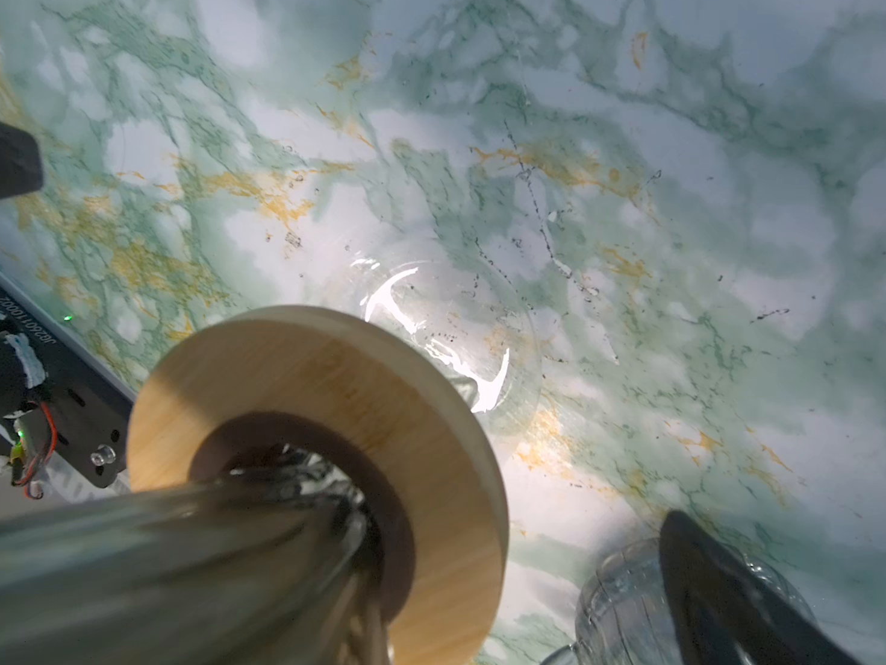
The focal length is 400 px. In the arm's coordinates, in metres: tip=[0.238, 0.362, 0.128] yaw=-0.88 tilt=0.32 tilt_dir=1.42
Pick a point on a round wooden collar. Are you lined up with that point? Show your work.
Round wooden collar: pixel (299, 372)
Going straight down, the gripper lands at: (459, 534)
Offset right in the picture ≈ -0.034 m
Offset up in the picture ≈ 0.037 m
Picture right, in the arm's axes = (cos(yaw), sin(yaw)) = (cos(-0.88), sin(-0.88)) = (0.637, -0.771)
Picture up, in the arm's axes = (-sin(yaw), cos(yaw)) = (0.771, 0.637)
Move = offset right · picture right + offset up · picture up = -0.034 · (0.637, -0.771) + 0.037 · (0.771, 0.637) = (0.007, 0.050) m
Goal = tip + move = (0.238, 0.362) + (0.007, 0.050) = (0.245, 0.412) m
Distance to move = √(0.007² + 0.050²) = 0.050 m
Lined up (within 0.02 m)? 0.050 ≥ 0.02, so no
